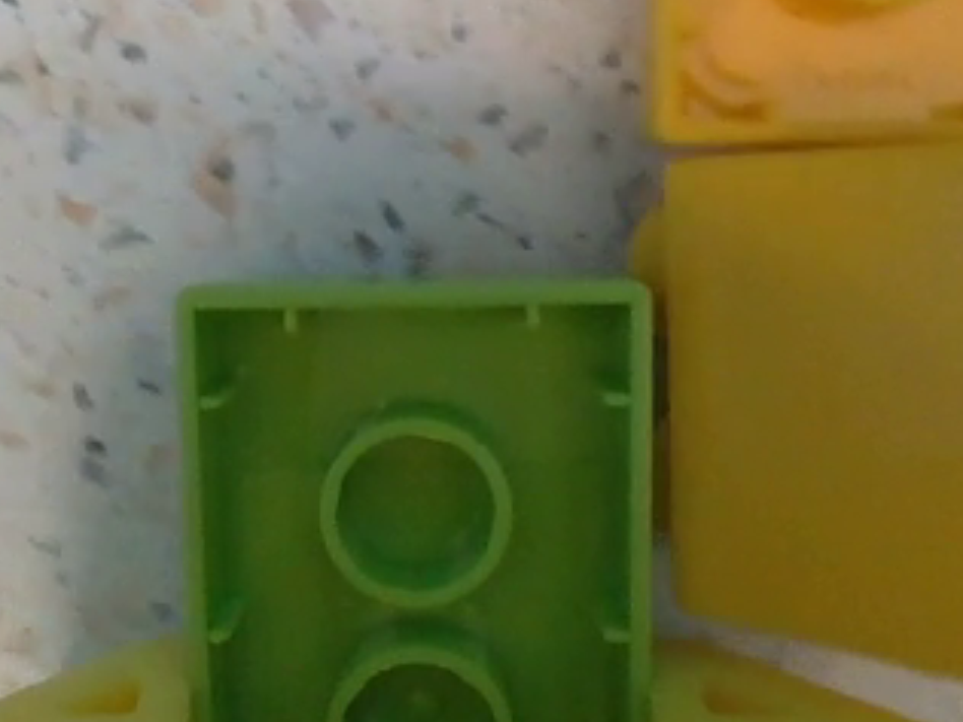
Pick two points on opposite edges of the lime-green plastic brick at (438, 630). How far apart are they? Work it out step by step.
Actual size ≈ 2.9 cm
Edge pixels: (196, 630), (647, 630)
Apparent size = 647 - 196 = 451 px
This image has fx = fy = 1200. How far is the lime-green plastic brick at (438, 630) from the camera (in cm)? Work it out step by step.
Depth = focal length × actual size / apparent size = 1200 × 2.9 / 451 = 7.7 cm
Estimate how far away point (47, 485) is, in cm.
9.7
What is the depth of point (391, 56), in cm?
9.4
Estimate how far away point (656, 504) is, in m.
0.087
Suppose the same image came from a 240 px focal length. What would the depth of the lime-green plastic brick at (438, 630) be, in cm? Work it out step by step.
Depth = focal length × actual size / apparent size = 240 × 2.9 / 451 = 1.5 cm
